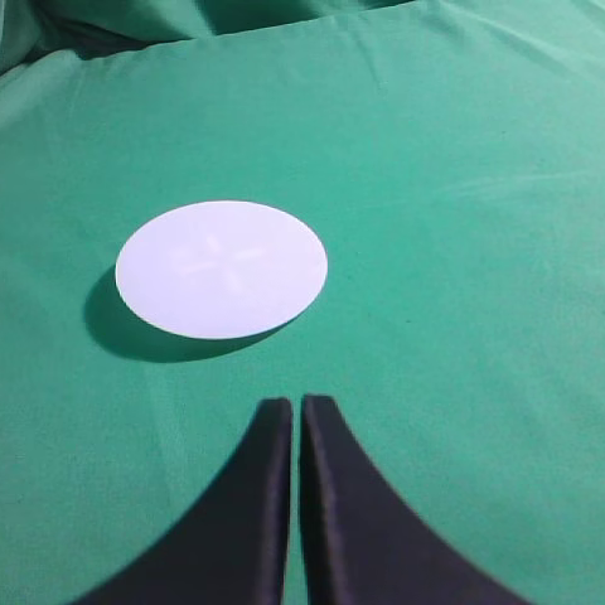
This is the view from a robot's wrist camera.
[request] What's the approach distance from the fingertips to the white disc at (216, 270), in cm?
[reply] 22.2 cm
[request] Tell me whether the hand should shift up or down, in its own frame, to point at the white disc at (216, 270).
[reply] down
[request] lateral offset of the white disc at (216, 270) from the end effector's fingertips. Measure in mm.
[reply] left 43 mm
